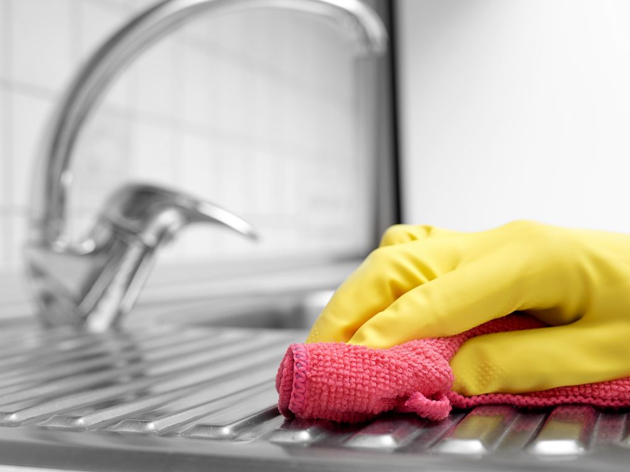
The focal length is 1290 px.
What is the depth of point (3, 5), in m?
1.098
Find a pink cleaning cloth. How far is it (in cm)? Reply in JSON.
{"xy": [432, 381], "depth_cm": 54.1}
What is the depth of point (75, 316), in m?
0.925
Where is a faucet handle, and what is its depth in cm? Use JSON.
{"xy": [158, 216], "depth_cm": 94.9}
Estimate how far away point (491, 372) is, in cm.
56.4
